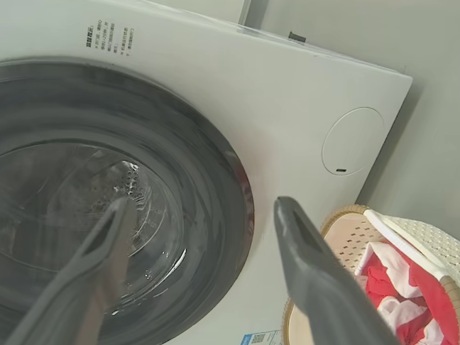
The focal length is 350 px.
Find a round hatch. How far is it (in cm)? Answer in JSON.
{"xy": [352, 141], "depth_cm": 51.8}
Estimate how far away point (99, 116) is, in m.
0.38
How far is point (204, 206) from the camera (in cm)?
47.3
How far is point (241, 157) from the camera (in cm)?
47.6
